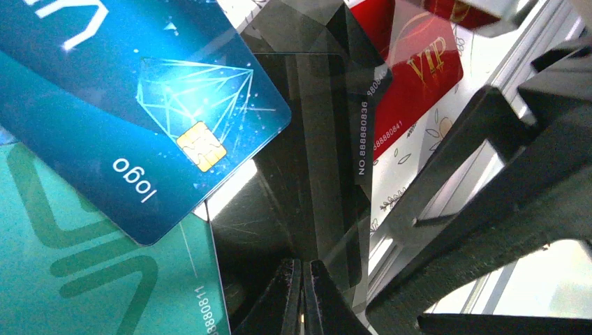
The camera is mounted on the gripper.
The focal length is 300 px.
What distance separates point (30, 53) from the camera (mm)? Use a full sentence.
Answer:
The range from the camera to point (30, 53) is 60 millimetres.
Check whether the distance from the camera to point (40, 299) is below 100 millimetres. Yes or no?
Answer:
Yes
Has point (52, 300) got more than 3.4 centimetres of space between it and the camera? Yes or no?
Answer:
Yes
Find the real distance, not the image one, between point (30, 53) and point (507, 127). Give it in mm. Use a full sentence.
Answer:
Taking depth into account, point (30, 53) and point (507, 127) are 151 millimetres apart.
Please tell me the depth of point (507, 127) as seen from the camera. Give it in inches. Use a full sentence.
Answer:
In camera coordinates, point (507, 127) has a depth of 4.7 inches.
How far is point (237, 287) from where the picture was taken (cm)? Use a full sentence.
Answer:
From the viewpoint of this photo, point (237, 287) is 8.9 centimetres away.
